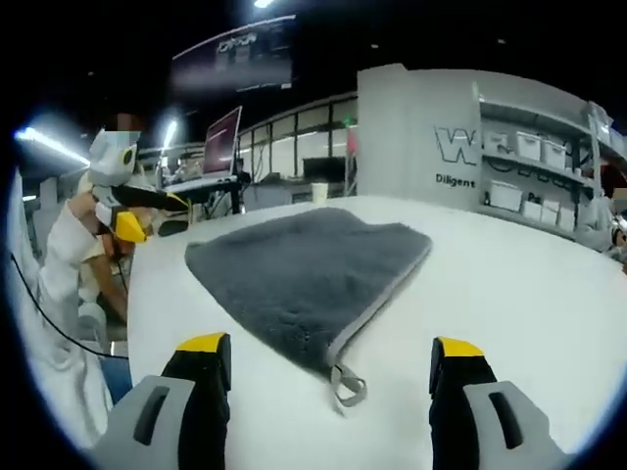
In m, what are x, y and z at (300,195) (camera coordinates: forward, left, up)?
(2.322, 0.288, 0.553)

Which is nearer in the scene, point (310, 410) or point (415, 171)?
point (310, 410)

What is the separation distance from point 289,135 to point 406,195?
3127mm

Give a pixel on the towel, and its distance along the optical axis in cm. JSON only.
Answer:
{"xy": [304, 279], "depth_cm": 23.5}

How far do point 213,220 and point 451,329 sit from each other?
0.680 m

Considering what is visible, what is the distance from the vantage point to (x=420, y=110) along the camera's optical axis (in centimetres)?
210.2

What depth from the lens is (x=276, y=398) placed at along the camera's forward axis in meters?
0.106

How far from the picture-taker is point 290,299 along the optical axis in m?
0.198

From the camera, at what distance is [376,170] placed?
2674 millimetres

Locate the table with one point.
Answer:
(509, 294)

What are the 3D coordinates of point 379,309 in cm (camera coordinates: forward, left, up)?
(20.1, -5.6, -6.8)

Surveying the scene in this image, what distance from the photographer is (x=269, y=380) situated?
12.0cm

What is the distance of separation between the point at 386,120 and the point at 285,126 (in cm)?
278.5

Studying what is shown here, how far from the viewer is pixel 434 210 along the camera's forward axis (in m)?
0.810

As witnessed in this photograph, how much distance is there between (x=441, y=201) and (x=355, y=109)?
2.229 metres

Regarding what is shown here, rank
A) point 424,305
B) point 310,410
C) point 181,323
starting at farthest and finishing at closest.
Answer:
point 424,305 → point 181,323 → point 310,410

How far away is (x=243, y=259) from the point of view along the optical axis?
0.912ft

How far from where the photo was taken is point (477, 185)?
154.5 cm

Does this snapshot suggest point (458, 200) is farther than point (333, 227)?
Yes
